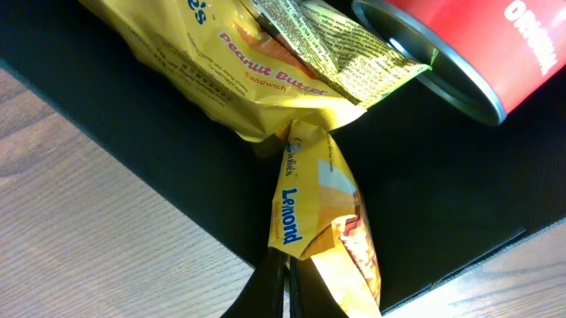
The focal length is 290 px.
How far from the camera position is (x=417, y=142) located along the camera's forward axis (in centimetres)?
15.8

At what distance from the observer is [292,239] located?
85 mm

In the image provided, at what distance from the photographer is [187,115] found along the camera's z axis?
116 millimetres

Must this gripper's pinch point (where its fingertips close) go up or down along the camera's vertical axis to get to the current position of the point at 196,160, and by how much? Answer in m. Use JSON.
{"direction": "up", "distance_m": 0.033}

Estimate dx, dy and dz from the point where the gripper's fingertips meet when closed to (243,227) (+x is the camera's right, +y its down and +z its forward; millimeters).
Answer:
(-13, -10, 4)

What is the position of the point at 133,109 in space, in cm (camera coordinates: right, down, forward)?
(-4.8, -1.6, 8.9)

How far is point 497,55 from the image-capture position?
7.6cm

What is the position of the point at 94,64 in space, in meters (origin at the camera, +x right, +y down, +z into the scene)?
(-0.058, -0.029, 0.087)

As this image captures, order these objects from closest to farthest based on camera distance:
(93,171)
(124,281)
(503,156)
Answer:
(503,156) → (93,171) → (124,281)

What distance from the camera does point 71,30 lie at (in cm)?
8.7

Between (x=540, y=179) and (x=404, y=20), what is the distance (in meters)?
0.075

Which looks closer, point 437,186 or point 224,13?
point 224,13

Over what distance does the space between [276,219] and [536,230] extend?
0.082 meters

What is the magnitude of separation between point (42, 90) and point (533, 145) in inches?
6.23

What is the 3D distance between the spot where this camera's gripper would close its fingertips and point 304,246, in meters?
0.017

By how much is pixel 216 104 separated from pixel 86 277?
0.187m

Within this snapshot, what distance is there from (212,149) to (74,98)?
0.170 ft

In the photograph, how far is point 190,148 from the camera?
0.341 ft

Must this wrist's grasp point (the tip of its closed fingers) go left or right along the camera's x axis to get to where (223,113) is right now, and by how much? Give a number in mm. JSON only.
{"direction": "left", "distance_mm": 22}

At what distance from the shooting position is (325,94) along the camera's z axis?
105mm

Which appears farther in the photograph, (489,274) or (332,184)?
(489,274)

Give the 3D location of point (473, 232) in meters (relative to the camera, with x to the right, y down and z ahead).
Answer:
(0.067, 0.026, 0.102)

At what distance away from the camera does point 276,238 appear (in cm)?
8.7

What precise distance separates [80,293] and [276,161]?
0.188 metres

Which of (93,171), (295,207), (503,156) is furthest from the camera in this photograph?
(93,171)

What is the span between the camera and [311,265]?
0.077m
